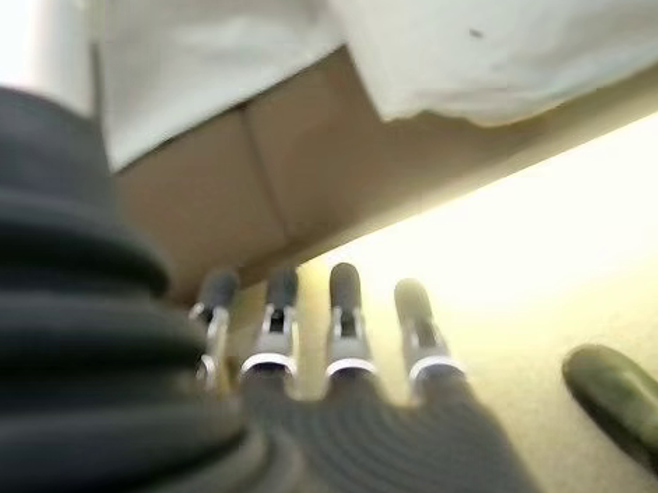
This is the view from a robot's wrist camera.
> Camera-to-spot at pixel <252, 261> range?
about 44.6 centimeters
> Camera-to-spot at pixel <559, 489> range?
about 46.4 centimeters
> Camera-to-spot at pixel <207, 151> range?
about 45.5 centimeters
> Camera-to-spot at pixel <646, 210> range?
about 48.1 centimeters
